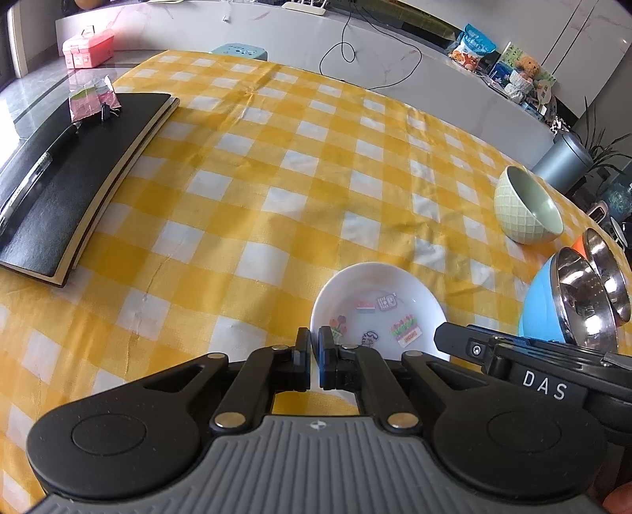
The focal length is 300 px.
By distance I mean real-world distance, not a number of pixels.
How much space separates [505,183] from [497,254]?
2.89 inches

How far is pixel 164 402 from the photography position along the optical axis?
61 mm

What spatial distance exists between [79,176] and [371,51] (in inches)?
52.20

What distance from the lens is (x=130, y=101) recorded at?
20.9 cm

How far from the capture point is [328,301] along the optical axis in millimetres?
175

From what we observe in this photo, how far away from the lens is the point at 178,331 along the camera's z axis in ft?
0.499

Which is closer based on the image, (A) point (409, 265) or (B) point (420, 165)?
(A) point (409, 265)

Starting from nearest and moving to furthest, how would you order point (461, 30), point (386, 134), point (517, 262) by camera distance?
point (517, 262) → point (386, 134) → point (461, 30)

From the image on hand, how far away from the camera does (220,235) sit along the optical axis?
19.1 cm

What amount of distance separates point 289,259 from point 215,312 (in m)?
0.060

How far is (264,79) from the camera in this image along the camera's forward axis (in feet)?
1.034

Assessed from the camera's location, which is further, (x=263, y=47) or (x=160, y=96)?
(x=263, y=47)

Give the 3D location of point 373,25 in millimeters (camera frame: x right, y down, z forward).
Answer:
(273, -1145, 1050)

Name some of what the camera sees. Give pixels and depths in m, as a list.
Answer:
- white plate (379, 292): 0.190 m

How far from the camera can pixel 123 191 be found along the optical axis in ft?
0.611

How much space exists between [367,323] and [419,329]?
3.7 cm

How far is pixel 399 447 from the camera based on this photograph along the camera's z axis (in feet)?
0.165

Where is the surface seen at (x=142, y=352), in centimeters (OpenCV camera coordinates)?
(-9.8, 5.0, 14.0)
